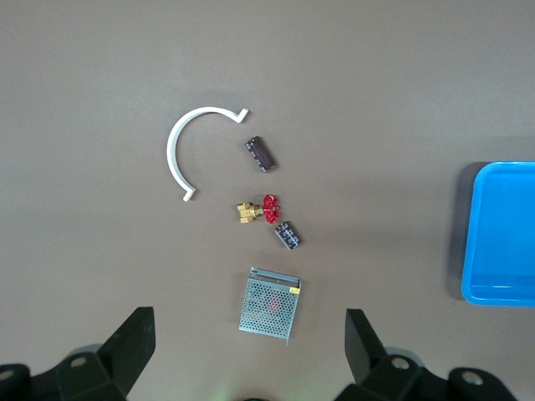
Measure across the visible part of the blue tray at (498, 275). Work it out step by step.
Physical span ≈ 26.2 cm
Edges: (498, 162), (498, 305)
Apparent span = 305 − 162 = 143 px
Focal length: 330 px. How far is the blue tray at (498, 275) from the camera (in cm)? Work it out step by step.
Distance from the camera = focal length × physical span / apparent span = 330 × 26.2 / 143 = 60.5 cm
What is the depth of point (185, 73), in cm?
57.4
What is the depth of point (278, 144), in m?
0.589
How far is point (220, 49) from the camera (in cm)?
56.2
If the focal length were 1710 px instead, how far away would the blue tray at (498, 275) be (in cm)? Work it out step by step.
Distance from the camera = focal length × physical span / apparent span = 1710 × 26.2 / 143 = 313.3 cm
